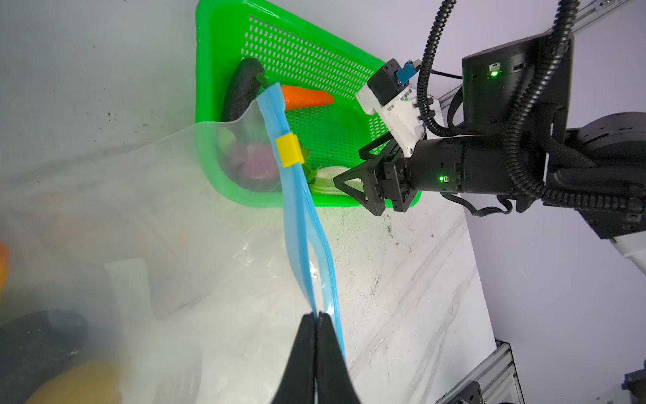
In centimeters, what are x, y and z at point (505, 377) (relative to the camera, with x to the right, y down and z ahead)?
(50.6, 44.6, 60.8)

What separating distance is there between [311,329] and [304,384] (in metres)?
0.021

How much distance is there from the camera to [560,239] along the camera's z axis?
0.564m

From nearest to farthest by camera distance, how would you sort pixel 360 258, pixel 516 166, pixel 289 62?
pixel 516 166, pixel 289 62, pixel 360 258

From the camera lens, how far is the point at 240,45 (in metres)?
0.316

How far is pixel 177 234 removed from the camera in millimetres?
282

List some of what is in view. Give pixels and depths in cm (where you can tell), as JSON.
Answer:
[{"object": "small yellow block slider", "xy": [288, 150]}, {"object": "zipper", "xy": [303, 227], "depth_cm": 11.3}]

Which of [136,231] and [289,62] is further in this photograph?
[289,62]

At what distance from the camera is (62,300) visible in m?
0.219

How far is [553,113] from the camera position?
17.4cm

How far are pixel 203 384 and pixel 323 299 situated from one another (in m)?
0.248

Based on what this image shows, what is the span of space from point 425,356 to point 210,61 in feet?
1.958

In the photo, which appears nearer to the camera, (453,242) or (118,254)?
(118,254)

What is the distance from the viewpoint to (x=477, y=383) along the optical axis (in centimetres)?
52.6

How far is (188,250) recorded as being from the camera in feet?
0.931

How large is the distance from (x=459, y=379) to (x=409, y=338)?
187 mm

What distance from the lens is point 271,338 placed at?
31.4 centimetres

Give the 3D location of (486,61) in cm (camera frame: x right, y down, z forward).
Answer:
(13.9, -10.5, 18.6)
